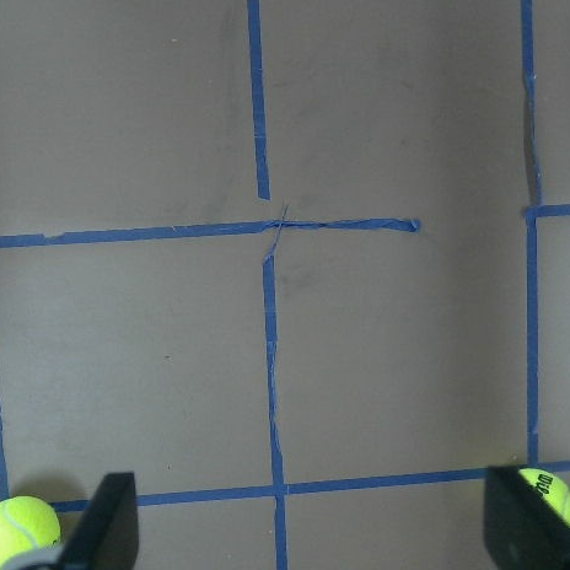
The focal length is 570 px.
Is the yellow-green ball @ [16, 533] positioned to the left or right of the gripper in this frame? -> left
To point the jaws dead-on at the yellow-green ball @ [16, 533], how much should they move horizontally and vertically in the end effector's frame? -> left by 210 millimeters; down by 175 millimeters
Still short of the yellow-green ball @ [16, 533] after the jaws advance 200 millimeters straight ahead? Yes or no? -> yes
